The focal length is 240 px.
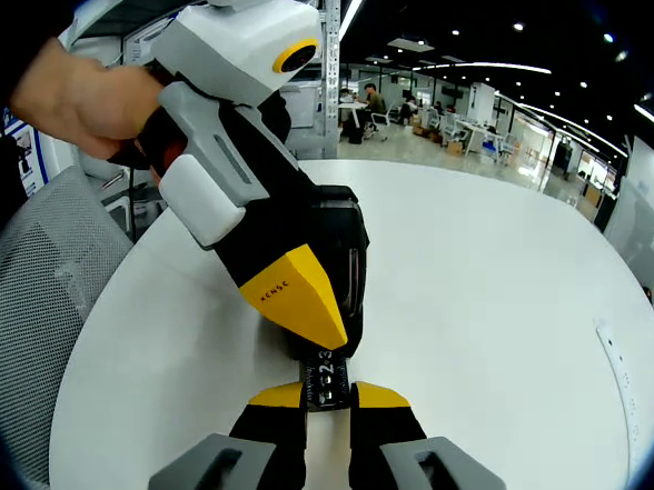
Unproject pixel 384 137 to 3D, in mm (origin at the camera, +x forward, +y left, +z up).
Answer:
(4080, -1074, 2081)

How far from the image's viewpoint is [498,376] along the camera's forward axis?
4.41 inches

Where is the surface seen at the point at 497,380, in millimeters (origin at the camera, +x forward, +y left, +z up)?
(110, -118, -90)

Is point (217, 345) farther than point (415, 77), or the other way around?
point (415, 77)

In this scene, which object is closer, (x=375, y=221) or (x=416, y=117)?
(x=375, y=221)

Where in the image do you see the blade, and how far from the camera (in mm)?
(327, 381), 104 mm

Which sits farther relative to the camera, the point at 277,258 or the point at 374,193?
the point at 374,193

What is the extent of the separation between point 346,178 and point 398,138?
4576 mm

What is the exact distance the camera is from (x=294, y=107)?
3.375ft

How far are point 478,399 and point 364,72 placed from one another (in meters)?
6.39

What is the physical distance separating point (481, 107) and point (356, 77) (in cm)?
310.1

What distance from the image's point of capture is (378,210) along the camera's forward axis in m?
0.30

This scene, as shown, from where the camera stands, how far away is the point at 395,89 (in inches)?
190.29

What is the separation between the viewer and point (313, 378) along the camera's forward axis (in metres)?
0.11

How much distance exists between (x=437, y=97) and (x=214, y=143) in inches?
262.88

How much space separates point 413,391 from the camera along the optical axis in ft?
0.38

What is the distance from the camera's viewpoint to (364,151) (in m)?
3.34

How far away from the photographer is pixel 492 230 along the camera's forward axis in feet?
0.89
